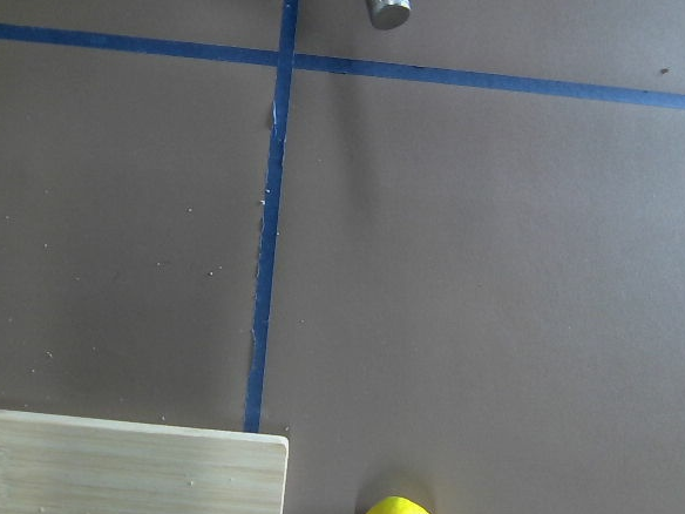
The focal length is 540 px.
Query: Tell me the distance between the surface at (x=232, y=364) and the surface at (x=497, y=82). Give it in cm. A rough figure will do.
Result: 26cm
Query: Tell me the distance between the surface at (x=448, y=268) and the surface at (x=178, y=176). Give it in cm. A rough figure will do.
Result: 19cm
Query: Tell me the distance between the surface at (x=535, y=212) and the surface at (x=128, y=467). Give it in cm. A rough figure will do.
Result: 30cm
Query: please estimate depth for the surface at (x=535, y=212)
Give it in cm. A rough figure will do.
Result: 36cm
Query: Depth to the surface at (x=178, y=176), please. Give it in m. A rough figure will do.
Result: 0.35m
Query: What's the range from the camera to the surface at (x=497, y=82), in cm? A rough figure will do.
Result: 36cm
